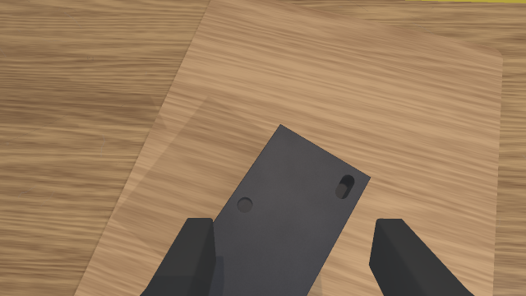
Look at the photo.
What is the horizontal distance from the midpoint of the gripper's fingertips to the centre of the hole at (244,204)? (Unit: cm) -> roughly 3cm
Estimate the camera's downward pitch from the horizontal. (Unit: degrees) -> roughly 72 deg
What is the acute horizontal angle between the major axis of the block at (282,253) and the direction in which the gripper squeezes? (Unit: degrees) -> roughly 57 deg
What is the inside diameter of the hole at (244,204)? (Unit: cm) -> roughly 1cm
